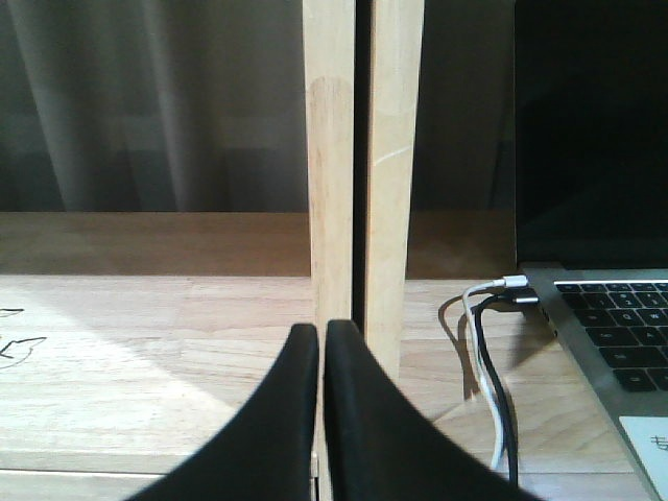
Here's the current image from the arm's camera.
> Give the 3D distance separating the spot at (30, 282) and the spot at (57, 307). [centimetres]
roughly 5.2 centimetres
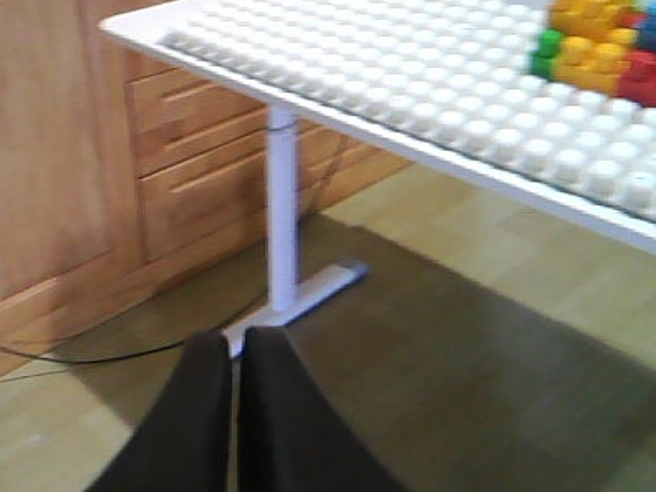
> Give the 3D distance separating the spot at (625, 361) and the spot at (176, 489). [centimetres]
roughly 166.0 centimetres
